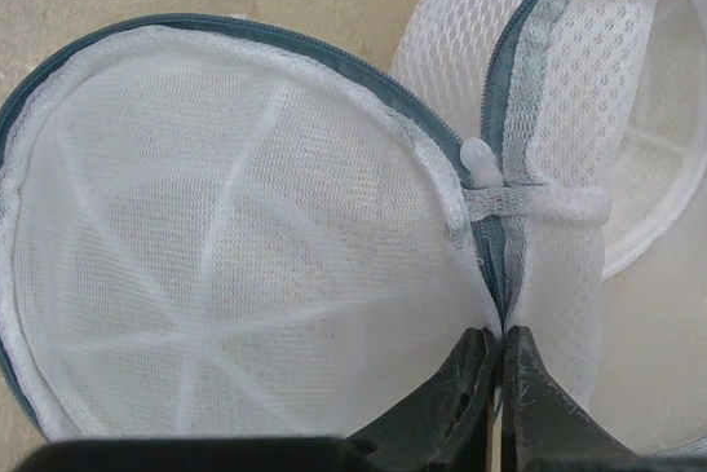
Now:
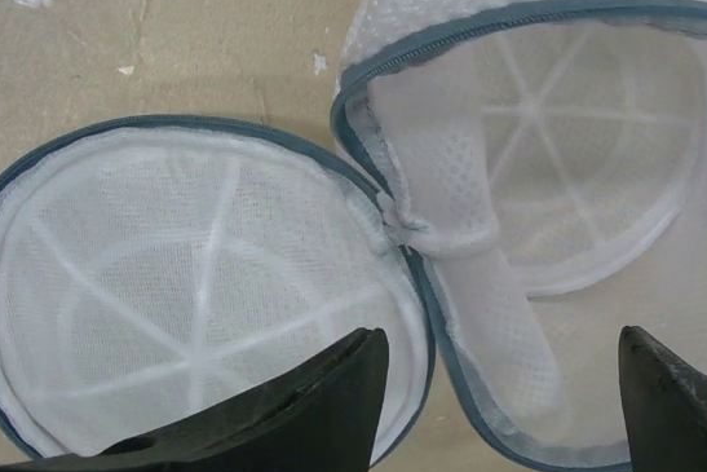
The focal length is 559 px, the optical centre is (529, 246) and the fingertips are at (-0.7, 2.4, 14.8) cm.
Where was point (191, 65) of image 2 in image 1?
[304, 20]
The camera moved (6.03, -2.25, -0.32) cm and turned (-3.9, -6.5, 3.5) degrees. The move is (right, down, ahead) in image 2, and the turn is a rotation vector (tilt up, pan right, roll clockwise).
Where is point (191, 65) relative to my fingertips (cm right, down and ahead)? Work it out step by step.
In image 1: (304, 20)
Lens distortion: small
With the camera's turn undone = (304, 20) rotated by (3.9, 6.5, -3.5) degrees = (355, -3)
Disparity in x = 355 - 191 = 164 px
Pixels from centre = 355 - 529 = -174 px
Depth = (focal length * move right - pixels from centre * move ahead) / disparity = (559 * 6.03 - (-174) * (-0.32)) / 164 = (3370.77 - 55.68) / 164 = 3315.09 / 164 = 20.2 cm
Right of the camera ~ -12.4 cm
Down from the camera ~ -6.6 cm
Offset = (right, down, depth) - fingertips = (-12.4, -6.6, 20.2) - (-0.7, 2.4, 14.8) = (-11.7, -9.0, 5.4) cm
Between the fingers? no
